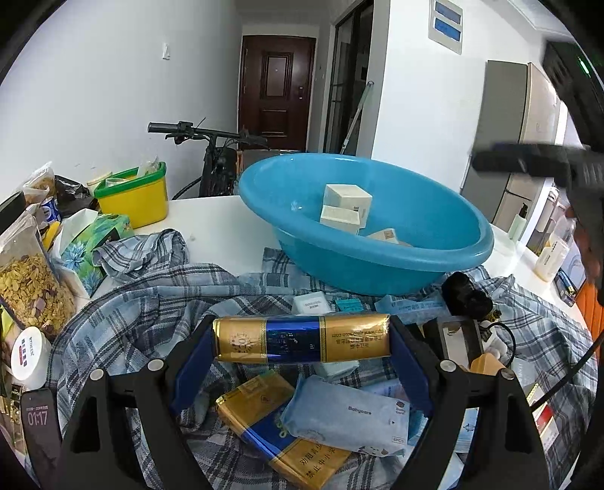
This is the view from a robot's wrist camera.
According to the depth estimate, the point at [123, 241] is 9.7 inches from the camera.
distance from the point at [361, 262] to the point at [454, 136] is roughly 73.5 inches
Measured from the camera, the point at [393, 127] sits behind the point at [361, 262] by 44.2 inches.
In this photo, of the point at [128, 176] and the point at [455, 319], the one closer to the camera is the point at [455, 319].
